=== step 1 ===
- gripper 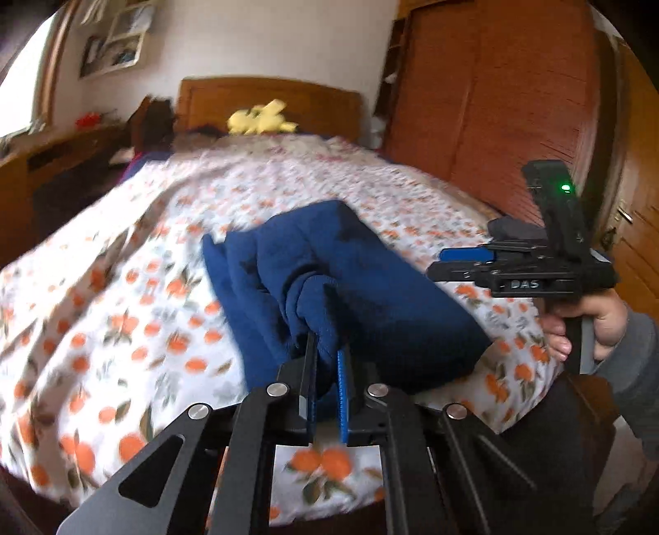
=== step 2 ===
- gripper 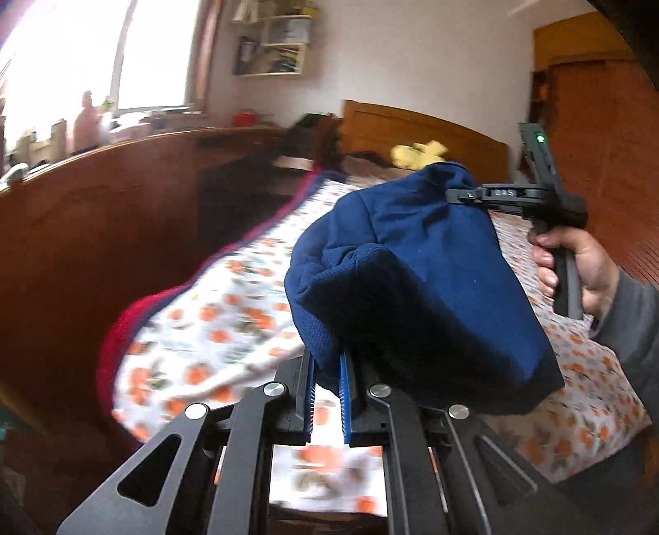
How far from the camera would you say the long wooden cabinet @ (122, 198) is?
22.0 in
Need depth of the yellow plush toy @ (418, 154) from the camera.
63.9 in
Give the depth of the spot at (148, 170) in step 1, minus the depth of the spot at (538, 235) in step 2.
23.8 in
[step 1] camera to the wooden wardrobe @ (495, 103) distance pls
31.7 in
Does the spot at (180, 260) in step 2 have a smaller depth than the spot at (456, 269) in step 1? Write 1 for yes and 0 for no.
0
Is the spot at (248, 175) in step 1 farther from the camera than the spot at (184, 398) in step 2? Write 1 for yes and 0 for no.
1
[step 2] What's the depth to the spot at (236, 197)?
46.5 in
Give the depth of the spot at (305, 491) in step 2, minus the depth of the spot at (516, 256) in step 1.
-1.9 in
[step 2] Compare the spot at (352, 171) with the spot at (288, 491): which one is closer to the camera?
the spot at (288, 491)
